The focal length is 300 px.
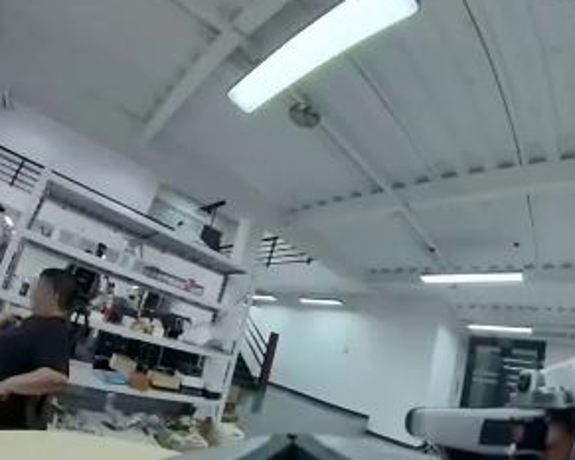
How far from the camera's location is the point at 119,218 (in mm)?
2162

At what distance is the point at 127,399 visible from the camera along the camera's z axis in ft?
7.092

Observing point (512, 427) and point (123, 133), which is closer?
point (512, 427)

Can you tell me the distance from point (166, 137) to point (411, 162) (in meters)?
2.283

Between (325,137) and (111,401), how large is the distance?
2864mm

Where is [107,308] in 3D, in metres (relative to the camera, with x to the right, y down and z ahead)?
(-1.328, 0.538, 1.950)

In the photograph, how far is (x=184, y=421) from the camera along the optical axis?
6.892 ft

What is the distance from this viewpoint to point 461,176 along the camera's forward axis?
226.5cm

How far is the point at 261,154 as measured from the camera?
2851 millimetres

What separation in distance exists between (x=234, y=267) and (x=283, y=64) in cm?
177.5

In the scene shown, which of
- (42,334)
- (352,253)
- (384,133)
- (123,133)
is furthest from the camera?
(352,253)

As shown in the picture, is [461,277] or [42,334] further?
[461,277]

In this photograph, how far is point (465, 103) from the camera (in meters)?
1.722

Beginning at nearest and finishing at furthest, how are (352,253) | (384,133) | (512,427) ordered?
(512,427), (384,133), (352,253)

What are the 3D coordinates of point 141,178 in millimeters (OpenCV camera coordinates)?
(-3920, -1480, 7750)

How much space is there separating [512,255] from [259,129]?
3132 millimetres

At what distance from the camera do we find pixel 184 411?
7.727 ft

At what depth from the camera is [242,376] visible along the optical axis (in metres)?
5.359

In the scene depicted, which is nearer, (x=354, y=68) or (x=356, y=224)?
(x=354, y=68)

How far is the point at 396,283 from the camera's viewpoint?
14.319 feet

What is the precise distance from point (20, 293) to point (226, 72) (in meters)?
2.061

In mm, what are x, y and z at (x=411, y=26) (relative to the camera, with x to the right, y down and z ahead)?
(638, -1101, 1420)

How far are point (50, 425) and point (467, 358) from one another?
6.516 m
